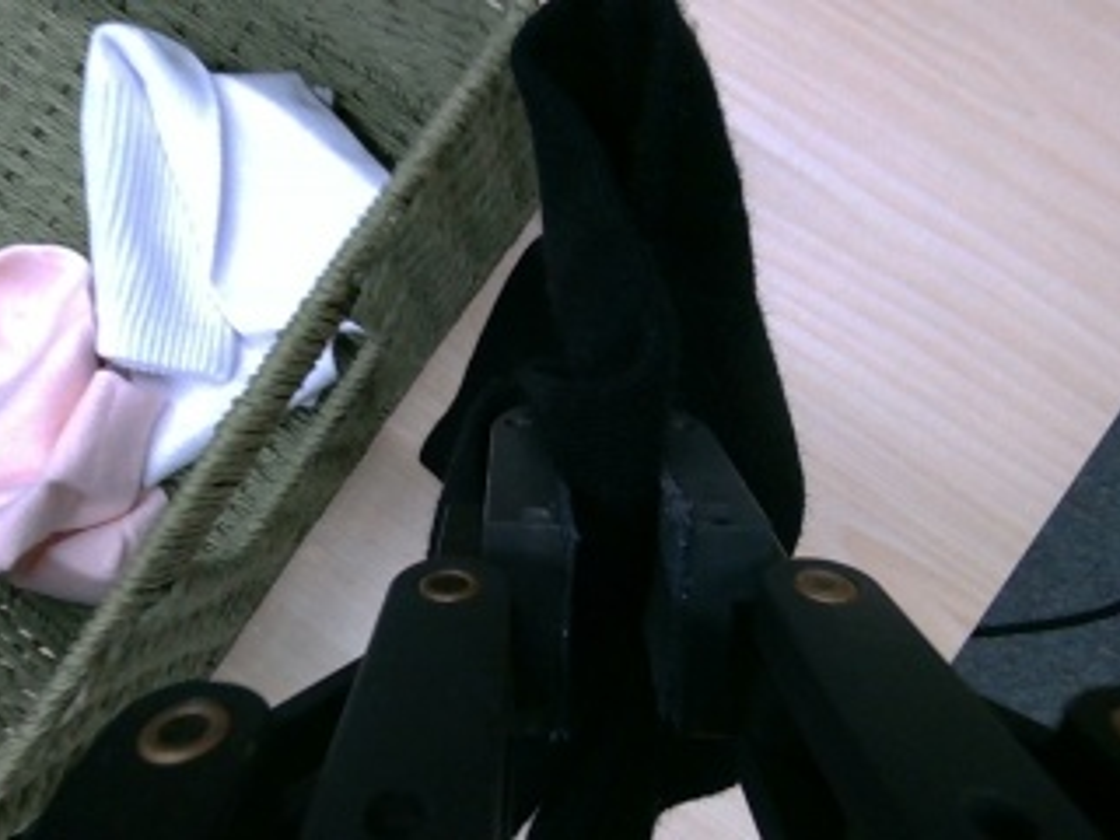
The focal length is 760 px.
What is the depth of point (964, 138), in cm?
28.9
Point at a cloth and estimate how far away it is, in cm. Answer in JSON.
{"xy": [36, 512], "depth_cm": 24.8}
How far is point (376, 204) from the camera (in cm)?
17.8
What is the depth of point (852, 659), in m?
0.06
